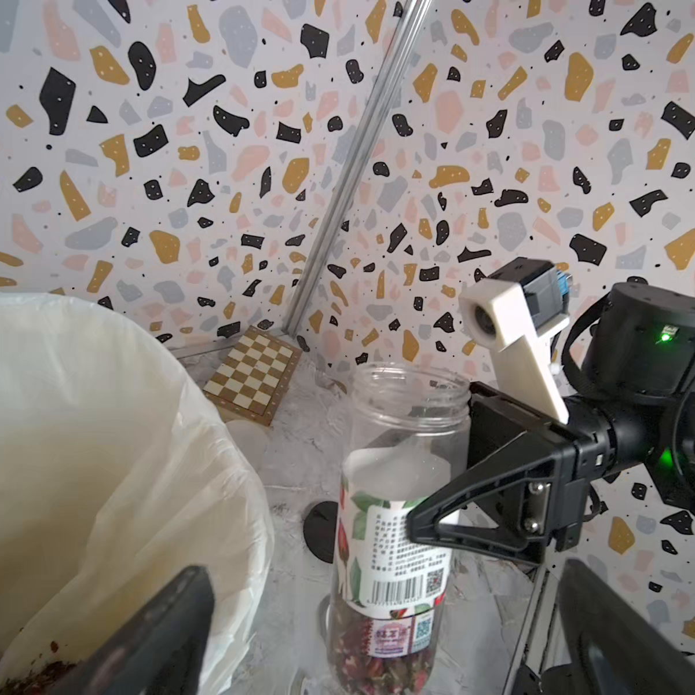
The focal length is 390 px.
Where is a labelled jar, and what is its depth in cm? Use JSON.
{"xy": [396, 433], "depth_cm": 20.2}
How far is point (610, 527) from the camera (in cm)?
66.8
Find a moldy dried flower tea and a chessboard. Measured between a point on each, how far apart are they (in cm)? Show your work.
Moldy dried flower tea: at (379, 657), depth ≈ 20.1 cm
Chessboard: at (253, 376), depth ≈ 70.3 cm
Gap in the image plane ≈ 26.3 cm
Depth gap = 70.3 − 20.1 = 50.2 cm
Distance = √(gap in the image plane² + depth gap²) = √(26.3² + 50.2²) = 56.7 cm
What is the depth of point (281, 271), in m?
0.828
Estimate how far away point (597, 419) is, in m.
0.244
